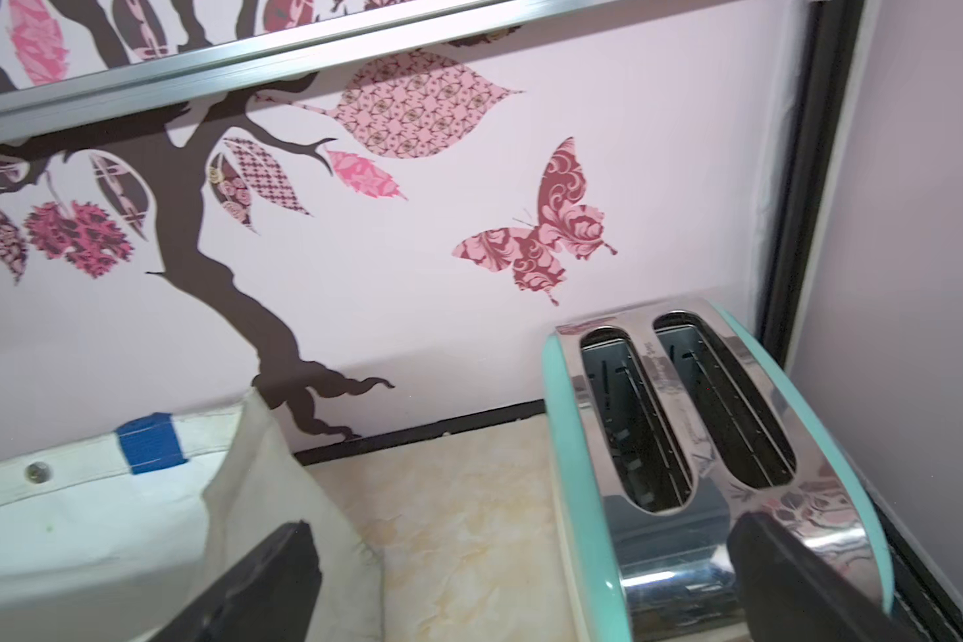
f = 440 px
<question>Aligning with the white shopping bag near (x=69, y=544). Lateral correction? Vertical correction, in cm?</question>
<answer>33.8 centimetres to the left, 21.4 centimetres down.</answer>
<question>my fingertips and the toaster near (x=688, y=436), less than 13 centimetres apart? Return a boolean.</question>
<answer>False</answer>
<question>Determine if the end effector, advanced 34 centimetres along its pointing direction, would still be short of the white shopping bag. Return a boolean.</question>
<answer>False</answer>
